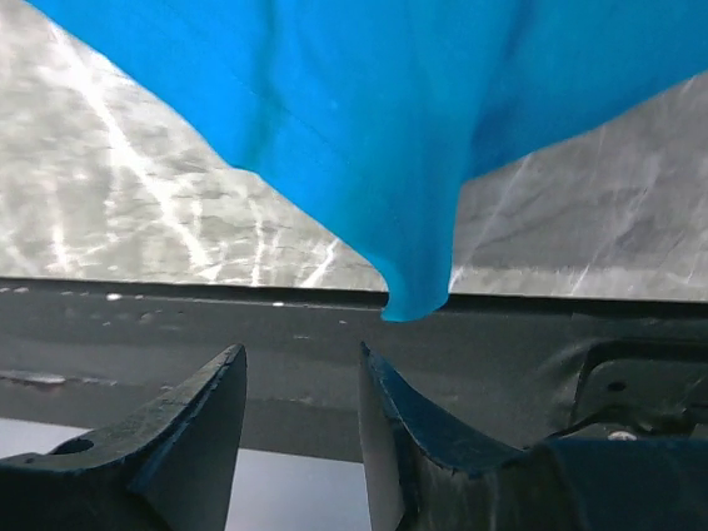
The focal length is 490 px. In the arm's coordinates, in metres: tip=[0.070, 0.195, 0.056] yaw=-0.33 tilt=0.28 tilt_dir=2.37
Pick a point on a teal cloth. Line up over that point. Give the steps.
Teal cloth: at (364, 107)
Spot straight below the gripper: (335, 266)
Offset right in the image ≈ 0.008 m
Offset up in the image ≈ 0.061 m
Image right, in the arm's axes = (cos(yaw), sin(yaw)) = (cos(-0.33), sin(-0.33)) = (0.946, -0.324)
Image up, in the arm's axes = (-sin(yaw), cos(yaw)) = (0.324, 0.946)
Move = offset right * image right + offset up * image up = 0.008 * (0.946, -0.324) + 0.061 * (0.324, 0.946) = (0.027, 0.055) m
New position = tip + move = (0.070, 0.195) + (0.027, 0.055) = (0.097, 0.250) m
Distance to move = sqrt(0.027^2 + 0.055^2) = 0.061 m
Lined up before moving (within 0.02 m)? 0.061 >= 0.02, so no
